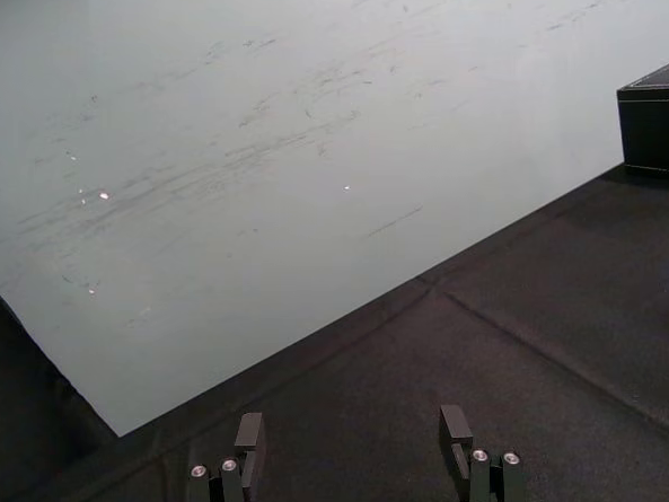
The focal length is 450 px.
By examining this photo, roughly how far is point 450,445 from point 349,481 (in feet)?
0.767

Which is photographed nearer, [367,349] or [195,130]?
[367,349]

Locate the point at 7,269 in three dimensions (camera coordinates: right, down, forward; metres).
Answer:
(-0.457, 0.025, 0.621)

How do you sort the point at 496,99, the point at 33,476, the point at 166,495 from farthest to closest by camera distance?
the point at 496,99
the point at 33,476
the point at 166,495

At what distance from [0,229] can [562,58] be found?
88.3cm

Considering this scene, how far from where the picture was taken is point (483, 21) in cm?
66.8

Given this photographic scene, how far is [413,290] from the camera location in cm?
57.5

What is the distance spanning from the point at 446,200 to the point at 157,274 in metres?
0.464

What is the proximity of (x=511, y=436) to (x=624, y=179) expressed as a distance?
42.9 cm

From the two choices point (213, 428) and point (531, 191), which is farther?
point (531, 191)

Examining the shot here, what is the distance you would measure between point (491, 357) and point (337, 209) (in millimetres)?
349

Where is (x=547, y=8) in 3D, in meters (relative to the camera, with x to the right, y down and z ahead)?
(0.330, -0.375, 0.688)

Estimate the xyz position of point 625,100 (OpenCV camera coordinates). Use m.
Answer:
(0.349, -0.180, 0.532)

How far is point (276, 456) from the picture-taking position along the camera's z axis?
0.412 metres

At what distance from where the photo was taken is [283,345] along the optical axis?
722mm

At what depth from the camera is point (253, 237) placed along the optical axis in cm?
66.6

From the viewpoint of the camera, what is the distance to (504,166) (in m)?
0.751

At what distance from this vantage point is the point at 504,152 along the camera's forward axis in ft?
2.437

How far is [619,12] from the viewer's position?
0.722 metres

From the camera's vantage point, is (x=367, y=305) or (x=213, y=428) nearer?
(x=213, y=428)

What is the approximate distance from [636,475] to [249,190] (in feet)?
1.768

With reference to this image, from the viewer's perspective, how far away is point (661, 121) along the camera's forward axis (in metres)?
0.495

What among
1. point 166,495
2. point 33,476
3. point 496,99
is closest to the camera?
point 166,495
